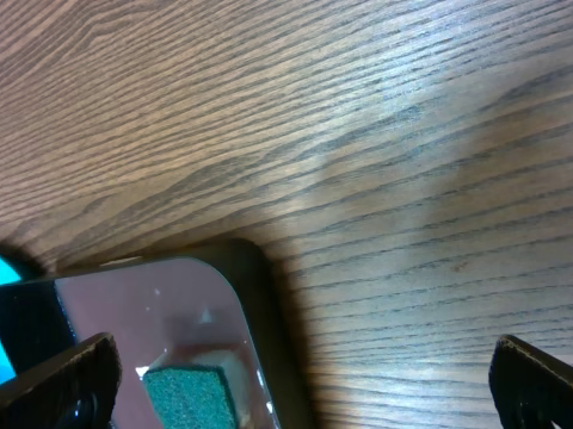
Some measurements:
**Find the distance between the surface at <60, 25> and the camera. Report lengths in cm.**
21

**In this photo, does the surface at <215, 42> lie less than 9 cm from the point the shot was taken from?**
no

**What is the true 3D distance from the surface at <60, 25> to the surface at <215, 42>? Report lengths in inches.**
4

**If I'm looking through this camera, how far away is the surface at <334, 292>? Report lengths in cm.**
20

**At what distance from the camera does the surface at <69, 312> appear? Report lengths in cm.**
28

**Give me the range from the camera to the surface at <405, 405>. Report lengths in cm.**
20

